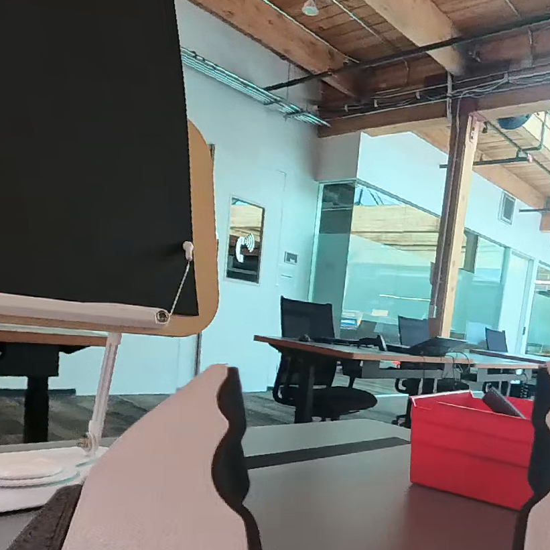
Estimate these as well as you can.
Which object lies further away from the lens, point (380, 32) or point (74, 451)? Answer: The more distant is point (380, 32).
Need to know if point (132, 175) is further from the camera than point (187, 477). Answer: Yes
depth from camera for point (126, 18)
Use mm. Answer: Looks like 648 millimeters.
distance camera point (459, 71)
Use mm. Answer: About 5086 millimeters.
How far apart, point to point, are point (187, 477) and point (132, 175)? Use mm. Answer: Close to 530 millimeters.
